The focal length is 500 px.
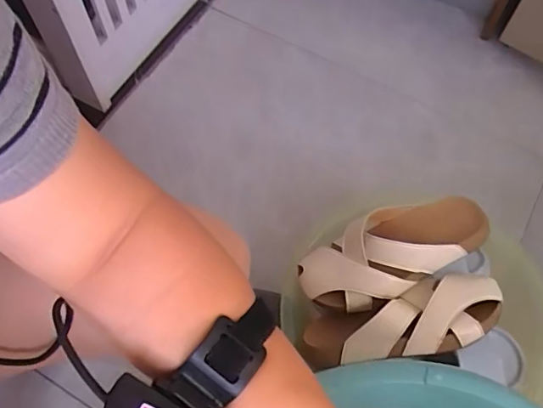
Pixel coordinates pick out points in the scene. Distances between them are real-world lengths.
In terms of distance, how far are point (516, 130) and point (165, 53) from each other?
761mm

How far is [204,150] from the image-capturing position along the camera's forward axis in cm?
109.0

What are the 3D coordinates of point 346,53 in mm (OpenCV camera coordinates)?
(167, -335, 1110)

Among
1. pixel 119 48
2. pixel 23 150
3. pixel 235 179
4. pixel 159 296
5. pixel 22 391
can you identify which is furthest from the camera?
pixel 235 179

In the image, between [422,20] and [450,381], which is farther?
[422,20]

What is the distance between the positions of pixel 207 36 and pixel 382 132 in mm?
446

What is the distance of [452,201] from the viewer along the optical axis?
0.65 m

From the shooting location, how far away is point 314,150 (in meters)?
1.02

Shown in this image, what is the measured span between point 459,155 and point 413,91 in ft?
0.56

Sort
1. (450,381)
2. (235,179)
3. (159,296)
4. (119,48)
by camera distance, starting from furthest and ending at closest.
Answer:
(235,179), (119,48), (450,381), (159,296)

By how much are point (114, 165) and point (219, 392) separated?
14.6 cm

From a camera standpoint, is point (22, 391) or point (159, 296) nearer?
point (159, 296)

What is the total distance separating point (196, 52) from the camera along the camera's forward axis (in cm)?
111.8

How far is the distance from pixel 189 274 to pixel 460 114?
88.0 centimetres

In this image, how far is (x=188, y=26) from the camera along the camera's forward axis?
1136 millimetres

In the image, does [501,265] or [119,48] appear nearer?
[501,265]

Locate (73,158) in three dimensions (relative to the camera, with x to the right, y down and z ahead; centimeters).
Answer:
(-10.6, -2.4, 26.8)

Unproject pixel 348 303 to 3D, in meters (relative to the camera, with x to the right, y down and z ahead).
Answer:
(0.100, 0.130, 0.652)

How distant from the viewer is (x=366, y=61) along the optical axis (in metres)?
1.09

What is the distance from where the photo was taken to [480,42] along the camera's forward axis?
1103 mm

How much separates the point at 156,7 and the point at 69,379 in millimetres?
719

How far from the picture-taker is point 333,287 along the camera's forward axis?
0.66 metres

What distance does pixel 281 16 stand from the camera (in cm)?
113.3
